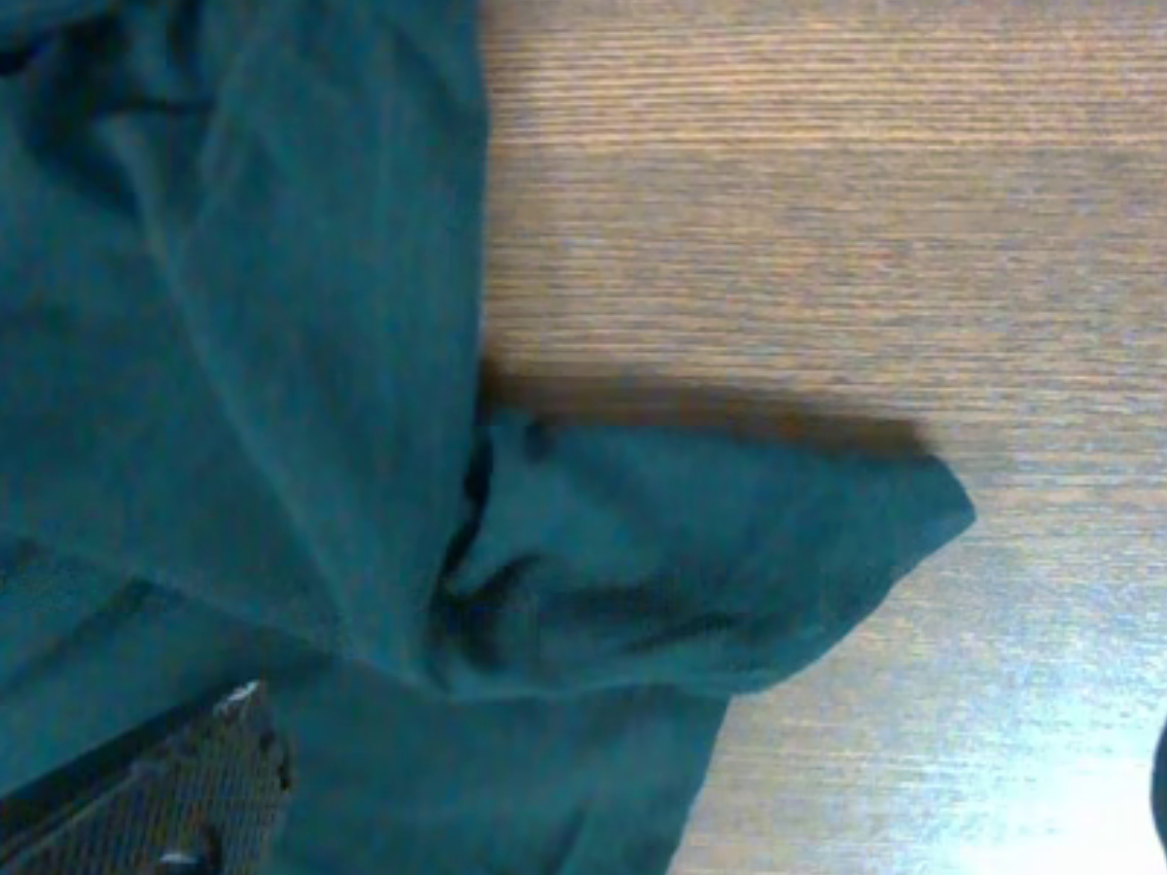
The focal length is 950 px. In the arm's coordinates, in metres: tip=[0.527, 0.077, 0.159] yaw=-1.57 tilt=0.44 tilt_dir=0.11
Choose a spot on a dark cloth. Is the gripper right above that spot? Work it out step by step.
Dark cloth: pixel (164, 488)
Where the gripper would land: (753, 523)
Gap right in the image ≈ -0.168 m
Gap up in the image ≈ 0.007 m
Image right, in the arm's axes = (cos(yaw), sin(yaw)) = (cos(-1.57), sin(-1.57)) = (0.001, -1.000)
Image up, in the arm's axes = (-sin(yaw), cos(yaw)) = (1.000, 0.001)
Move = gap right · image right + gap up · image up = -0.168 · (0.001, -1.000) + 0.007 · (1.000, 0.001) = (0.007, 0.168) m
New position = tip + move = (0.527, 0.077) + (0.007, 0.168) = (0.534, 0.245) m
Distance to move = √(0.007² + 0.168²) = 0.168 m
Lined up (within 0.02 m)? 0.168 ≥ 0.02, so no
